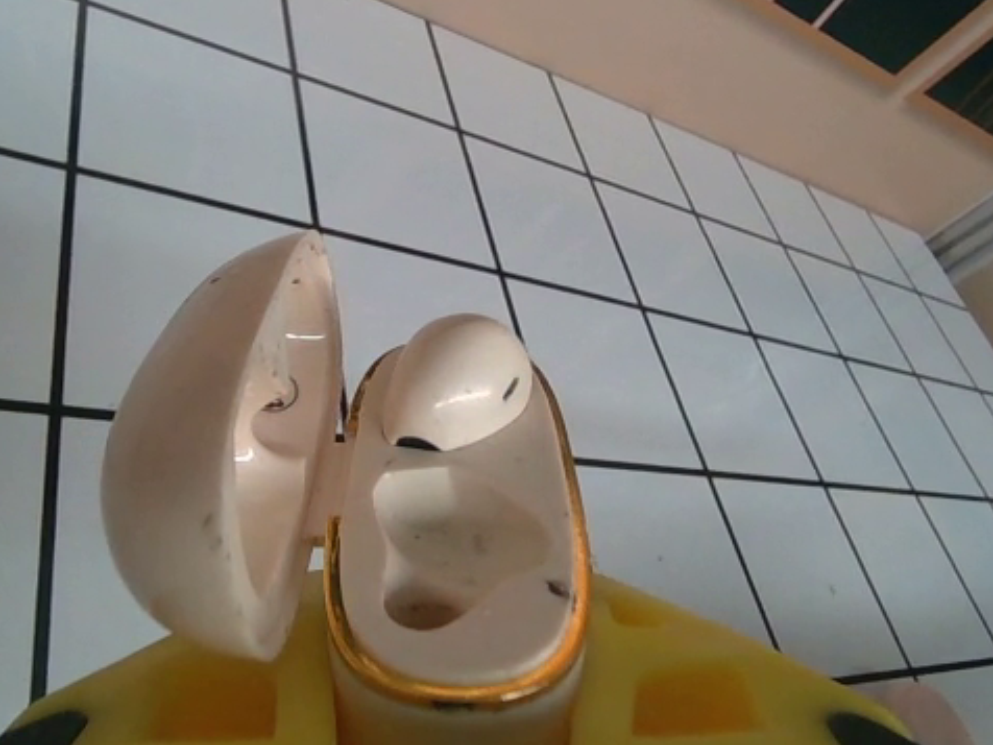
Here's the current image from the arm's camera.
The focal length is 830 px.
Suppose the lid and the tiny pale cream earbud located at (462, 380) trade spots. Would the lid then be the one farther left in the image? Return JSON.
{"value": "no"}
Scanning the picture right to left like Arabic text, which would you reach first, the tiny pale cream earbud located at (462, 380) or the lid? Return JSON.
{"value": "the tiny pale cream earbud"}
